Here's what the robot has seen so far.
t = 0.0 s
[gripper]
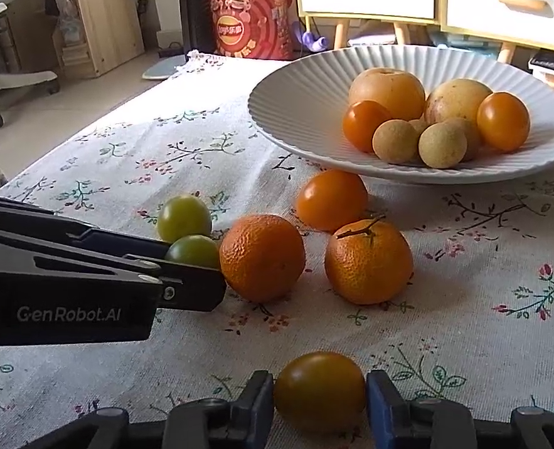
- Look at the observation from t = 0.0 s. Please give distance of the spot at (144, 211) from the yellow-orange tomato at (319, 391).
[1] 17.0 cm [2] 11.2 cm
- 1
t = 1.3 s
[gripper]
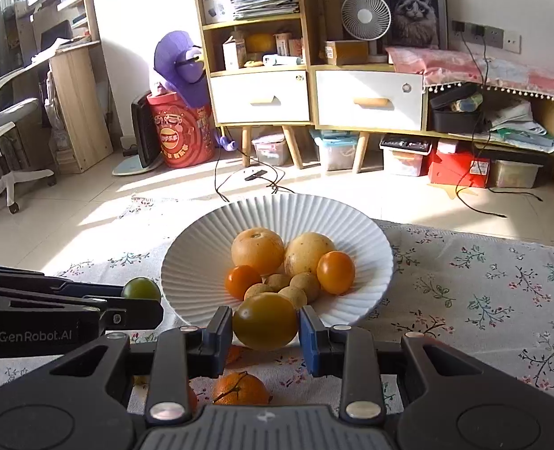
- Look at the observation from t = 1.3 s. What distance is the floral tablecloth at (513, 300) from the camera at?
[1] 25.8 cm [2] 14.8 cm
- 1
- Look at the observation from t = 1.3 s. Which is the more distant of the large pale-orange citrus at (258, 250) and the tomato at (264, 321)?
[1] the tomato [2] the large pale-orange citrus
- 2
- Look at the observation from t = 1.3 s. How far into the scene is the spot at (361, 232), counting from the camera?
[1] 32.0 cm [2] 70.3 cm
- 1
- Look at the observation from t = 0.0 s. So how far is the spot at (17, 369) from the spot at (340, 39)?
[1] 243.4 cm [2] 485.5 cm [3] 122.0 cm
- 3
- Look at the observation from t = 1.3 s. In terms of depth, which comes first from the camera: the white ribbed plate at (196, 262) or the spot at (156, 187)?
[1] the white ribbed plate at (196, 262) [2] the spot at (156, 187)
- 1
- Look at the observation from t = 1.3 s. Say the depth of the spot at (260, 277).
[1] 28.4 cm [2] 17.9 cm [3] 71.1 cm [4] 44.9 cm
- 1
